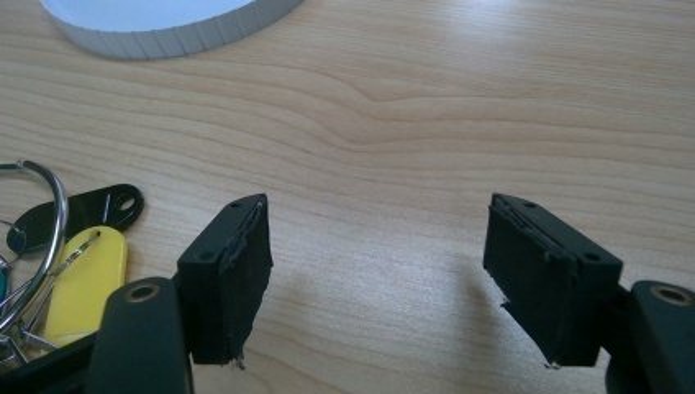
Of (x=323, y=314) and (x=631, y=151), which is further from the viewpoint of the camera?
(x=631, y=151)

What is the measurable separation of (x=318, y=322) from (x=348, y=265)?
0.02 m

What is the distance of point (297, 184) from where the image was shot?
13.8cm

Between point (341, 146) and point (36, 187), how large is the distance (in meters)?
0.12

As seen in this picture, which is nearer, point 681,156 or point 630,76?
point 681,156

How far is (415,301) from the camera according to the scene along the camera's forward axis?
0.11 m

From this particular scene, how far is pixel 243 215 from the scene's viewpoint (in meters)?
0.08

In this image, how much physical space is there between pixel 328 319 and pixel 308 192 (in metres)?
0.05

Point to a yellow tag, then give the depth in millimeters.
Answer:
(82, 284), 115 millimeters

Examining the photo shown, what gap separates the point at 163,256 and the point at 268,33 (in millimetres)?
125

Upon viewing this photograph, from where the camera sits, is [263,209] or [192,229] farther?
[192,229]

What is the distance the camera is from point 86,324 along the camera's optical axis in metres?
0.11

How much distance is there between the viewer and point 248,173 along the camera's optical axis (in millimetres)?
142

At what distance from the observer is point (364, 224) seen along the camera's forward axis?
0.13m

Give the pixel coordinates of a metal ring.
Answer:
(63, 214)

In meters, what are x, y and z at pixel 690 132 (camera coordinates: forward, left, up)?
(0.138, -0.134, 0.025)

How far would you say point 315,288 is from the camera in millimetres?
117

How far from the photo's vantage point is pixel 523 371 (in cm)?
10.1

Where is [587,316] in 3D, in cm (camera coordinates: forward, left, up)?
(6.6, -4.5, -2.2)
